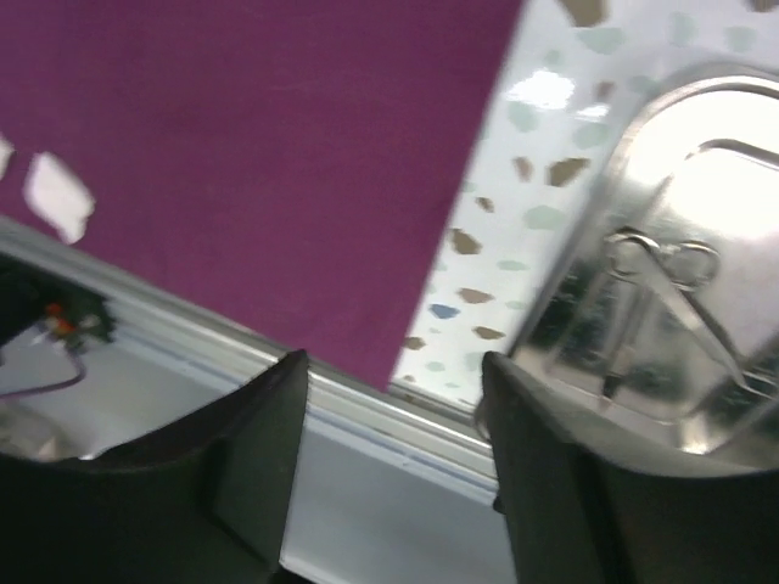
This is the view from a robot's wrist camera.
- Left of the end effector or right of it, where's the steel tray at pixel (555,319)?
= right
- Estimate the distance from the camera to the steel tray at pixel (555,319). I need it in inches. Number only.
= 11
